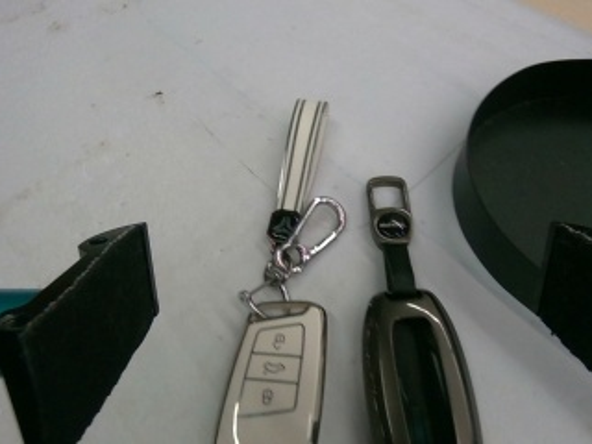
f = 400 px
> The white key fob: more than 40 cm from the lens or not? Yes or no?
No.
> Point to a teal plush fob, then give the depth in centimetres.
I can't find the teal plush fob in this picture.
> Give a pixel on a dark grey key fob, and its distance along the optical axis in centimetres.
(413, 370), 15.9 cm
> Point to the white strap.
(304, 152)
